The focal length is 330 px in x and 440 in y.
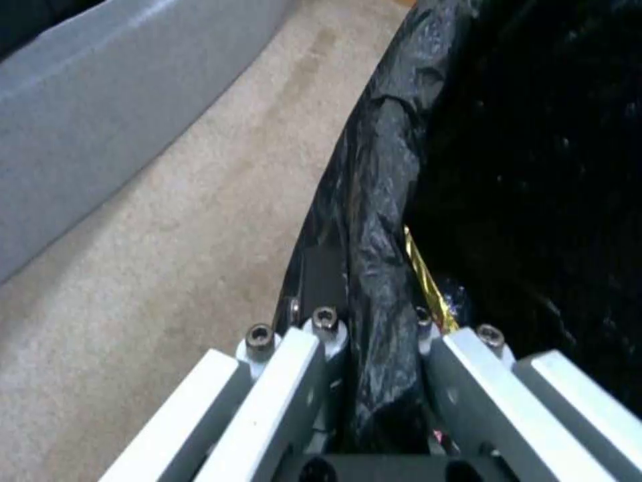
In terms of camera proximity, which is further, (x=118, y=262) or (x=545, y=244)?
(x=118, y=262)

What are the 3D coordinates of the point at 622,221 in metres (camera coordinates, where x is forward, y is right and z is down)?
(0.179, 0.168, -0.008)

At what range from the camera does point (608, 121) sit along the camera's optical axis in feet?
0.546

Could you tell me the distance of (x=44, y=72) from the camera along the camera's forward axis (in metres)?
0.358

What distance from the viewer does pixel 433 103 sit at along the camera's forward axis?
123 mm

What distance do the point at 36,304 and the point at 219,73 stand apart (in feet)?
1.262

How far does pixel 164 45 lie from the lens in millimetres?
468

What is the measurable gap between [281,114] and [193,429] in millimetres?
612

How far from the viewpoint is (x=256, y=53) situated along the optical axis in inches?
26.58

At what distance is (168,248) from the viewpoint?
0.477 metres

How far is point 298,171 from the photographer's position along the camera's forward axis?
0.577 meters

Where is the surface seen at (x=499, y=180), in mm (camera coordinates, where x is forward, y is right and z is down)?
(210, 117, -29)

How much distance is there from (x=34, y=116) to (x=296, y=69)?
0.468 meters

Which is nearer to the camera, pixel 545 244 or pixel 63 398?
pixel 545 244

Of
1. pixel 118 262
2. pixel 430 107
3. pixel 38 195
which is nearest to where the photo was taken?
pixel 430 107

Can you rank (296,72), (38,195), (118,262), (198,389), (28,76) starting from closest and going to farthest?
1. (198,389)
2. (28,76)
3. (38,195)
4. (118,262)
5. (296,72)

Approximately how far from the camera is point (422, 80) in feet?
0.402

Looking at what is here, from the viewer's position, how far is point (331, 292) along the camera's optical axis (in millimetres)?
106

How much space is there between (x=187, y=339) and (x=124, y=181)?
23.0 cm

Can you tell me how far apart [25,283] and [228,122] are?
1.155 feet

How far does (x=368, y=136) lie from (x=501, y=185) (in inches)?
5.46

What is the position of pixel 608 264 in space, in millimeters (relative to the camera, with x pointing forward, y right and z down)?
(189, 170, 10)

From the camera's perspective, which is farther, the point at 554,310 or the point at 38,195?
the point at 38,195
